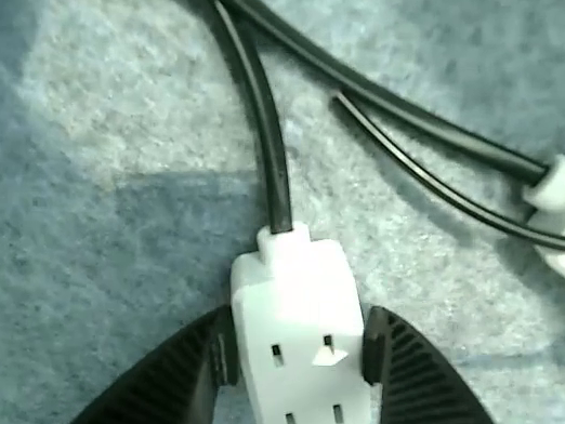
what depth is pixel [201, 188] at
[centimetres] Number only.
11.4

Can you tell how far the white outlet socket at pixel [299, 322] is from the camera in centimetres? Number only.
10.7

i need the depth for pixel [508, 117]
[centimetres] Number only.
10.3

Can you tell how far pixel [139, 132] is from the camera in centimetres? Number only.
10.9

